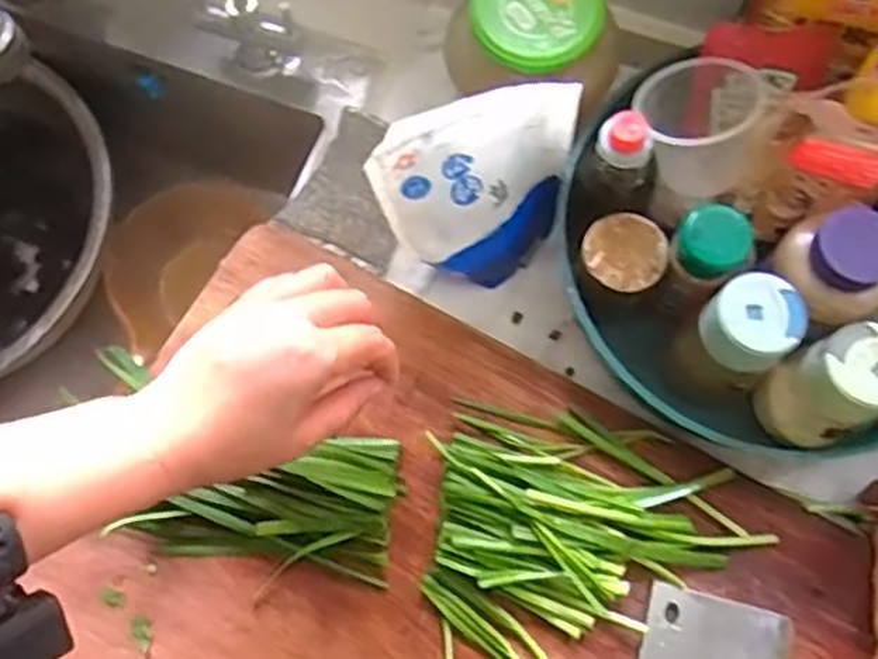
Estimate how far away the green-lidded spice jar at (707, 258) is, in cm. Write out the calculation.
Opposite edges: (705, 203), (704, 300)
True size ≈ 6.1 cm
Size in the image = sqrt((705 - 704)^2 + (300 - 203)^2) = 97 px
Focal length ≈ 830 px
Depth = focal length * true size / size in the image = 830 * 6.1 / 97 = 52.2 cm
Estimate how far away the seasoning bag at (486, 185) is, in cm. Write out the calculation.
Opposite edges: (364, 168), (565, 168)
True size ≈ 13.0 cm
Size in the image = 565 - 364 = 201 px
Depth = focal length * true size / size in the image = 830 * 13.0 / 201 = 53.7 cm
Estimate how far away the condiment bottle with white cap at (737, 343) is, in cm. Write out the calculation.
Opposite edges: (677, 389), (788, 282)
True size ≈ 9.2 cm
Size in the image = sqrt((788 - 677)^2 + (389 - 282)^2) = 154 px
Depth = focal length * true size / size in the image = 830 * 9.2 / 154 = 49.6 cm
